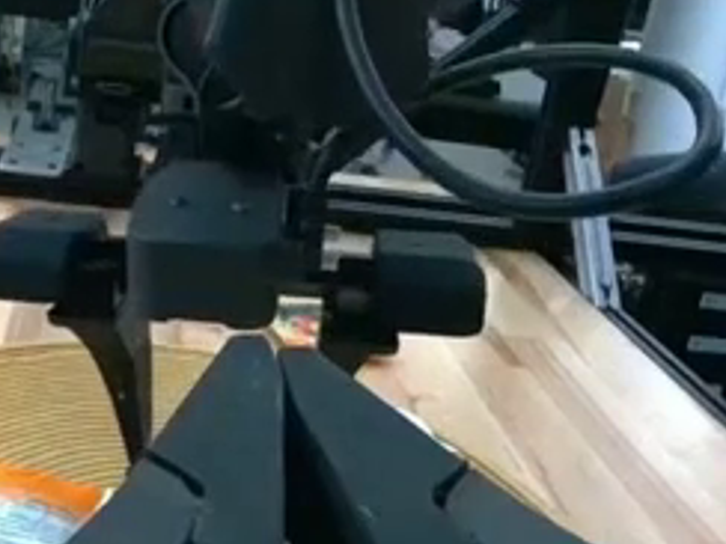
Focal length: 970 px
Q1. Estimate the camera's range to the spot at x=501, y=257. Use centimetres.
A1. 80.8 cm

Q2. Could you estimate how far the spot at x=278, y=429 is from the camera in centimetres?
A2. 8.2 cm

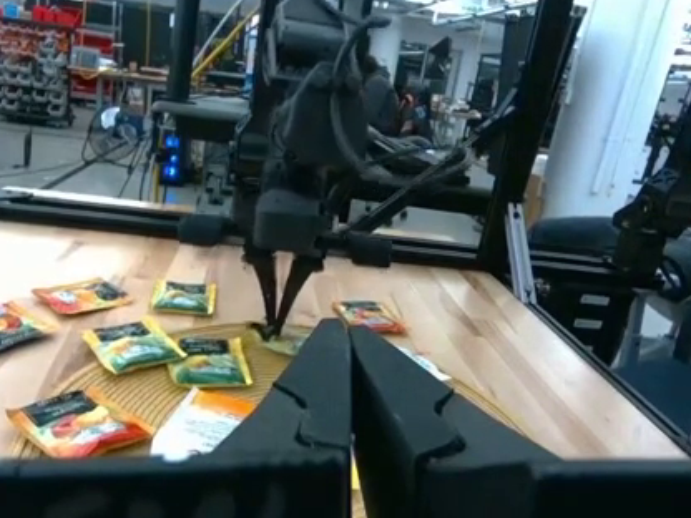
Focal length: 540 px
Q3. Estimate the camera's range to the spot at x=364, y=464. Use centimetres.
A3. 8.7 cm

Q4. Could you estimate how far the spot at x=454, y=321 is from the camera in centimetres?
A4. 63.0 cm

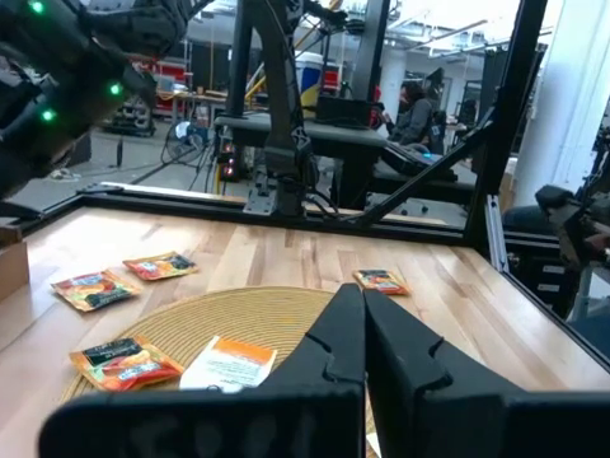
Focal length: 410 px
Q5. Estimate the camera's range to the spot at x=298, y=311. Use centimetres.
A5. 48.9 cm

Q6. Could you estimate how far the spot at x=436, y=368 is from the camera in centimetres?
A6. 6.3 cm

